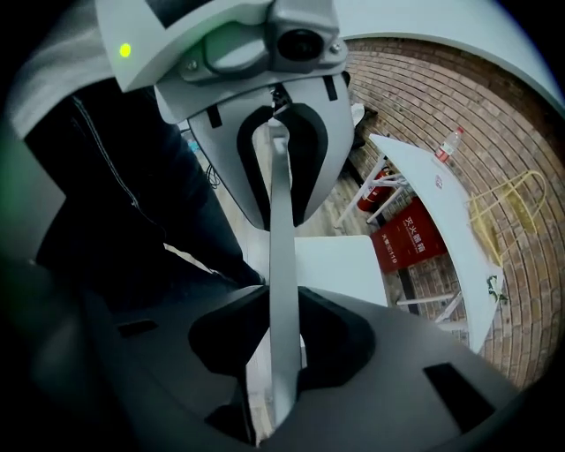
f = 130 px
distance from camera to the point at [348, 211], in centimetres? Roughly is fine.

85 cm

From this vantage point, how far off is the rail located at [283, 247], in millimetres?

93 mm

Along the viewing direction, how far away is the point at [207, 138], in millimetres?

63 mm

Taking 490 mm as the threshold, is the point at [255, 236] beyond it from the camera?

Yes

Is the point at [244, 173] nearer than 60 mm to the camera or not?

No

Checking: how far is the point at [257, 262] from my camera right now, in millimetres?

913 mm

